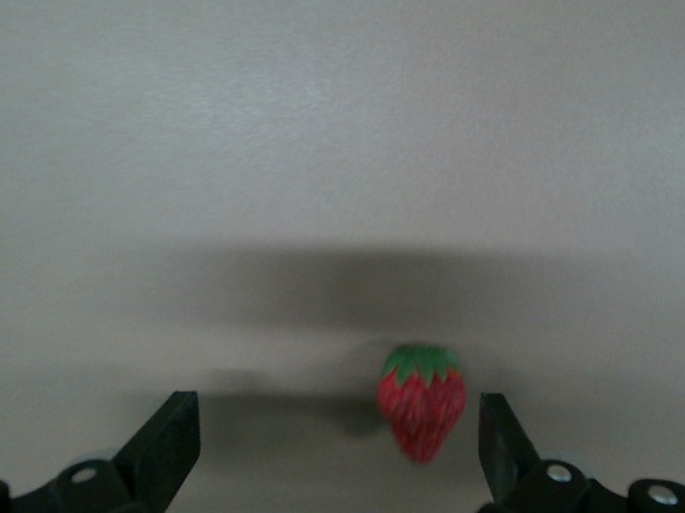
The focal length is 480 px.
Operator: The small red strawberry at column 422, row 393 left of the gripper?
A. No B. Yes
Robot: A
